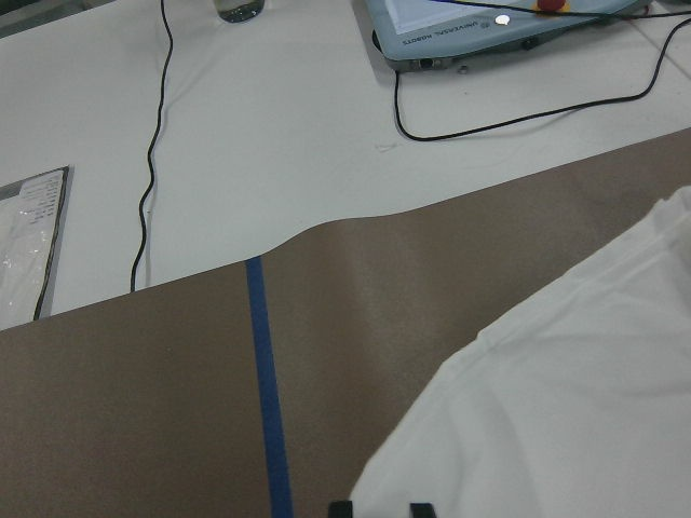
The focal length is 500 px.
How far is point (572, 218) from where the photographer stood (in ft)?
0.928

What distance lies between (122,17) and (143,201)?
42.5cm

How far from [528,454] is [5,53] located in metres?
0.931

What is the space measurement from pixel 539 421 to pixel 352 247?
138 mm

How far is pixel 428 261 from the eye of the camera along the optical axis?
0.935 ft

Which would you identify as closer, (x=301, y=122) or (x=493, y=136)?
(x=493, y=136)

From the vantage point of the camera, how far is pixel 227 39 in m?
0.674

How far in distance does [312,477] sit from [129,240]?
13.78 inches

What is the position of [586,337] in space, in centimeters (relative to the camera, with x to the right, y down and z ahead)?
(11.2, 3.5, 23.5)

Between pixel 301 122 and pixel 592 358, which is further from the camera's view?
pixel 301 122

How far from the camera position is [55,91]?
685 millimetres

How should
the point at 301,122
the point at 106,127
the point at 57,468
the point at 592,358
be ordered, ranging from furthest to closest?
the point at 106,127, the point at 301,122, the point at 57,468, the point at 592,358

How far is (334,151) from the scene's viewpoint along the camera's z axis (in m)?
0.510

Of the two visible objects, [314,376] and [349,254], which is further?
[349,254]

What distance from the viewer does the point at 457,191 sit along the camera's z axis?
449 mm

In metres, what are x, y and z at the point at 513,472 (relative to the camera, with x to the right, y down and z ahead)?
(0.068, 0.085, 0.203)

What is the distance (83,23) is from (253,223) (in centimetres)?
56.4

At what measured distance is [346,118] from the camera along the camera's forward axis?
536 mm

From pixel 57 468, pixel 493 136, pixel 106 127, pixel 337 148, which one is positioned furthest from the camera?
pixel 106 127

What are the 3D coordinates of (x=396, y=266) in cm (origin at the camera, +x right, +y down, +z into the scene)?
(2.9, 0.2, 28.7)

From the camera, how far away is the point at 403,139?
499 mm

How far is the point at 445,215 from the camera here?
301 millimetres

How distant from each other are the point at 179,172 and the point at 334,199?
0.183 metres
